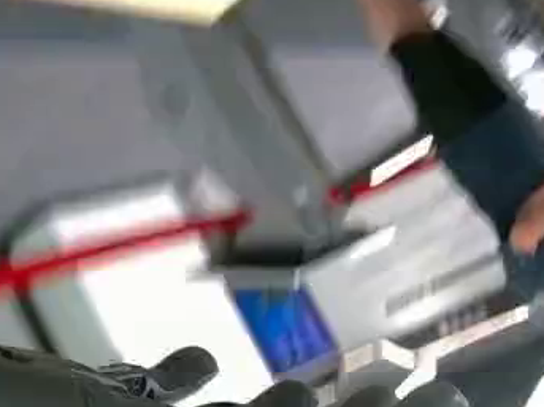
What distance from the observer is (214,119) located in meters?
1.612

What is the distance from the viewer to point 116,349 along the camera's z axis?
3.211 m

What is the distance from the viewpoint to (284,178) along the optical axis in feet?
5.316

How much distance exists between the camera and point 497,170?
228.4 cm

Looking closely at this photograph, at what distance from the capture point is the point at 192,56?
63.41 inches

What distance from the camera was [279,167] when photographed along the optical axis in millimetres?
1625

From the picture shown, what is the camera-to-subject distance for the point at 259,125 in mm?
1647

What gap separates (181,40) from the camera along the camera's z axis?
1615mm

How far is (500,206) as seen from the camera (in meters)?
2.270
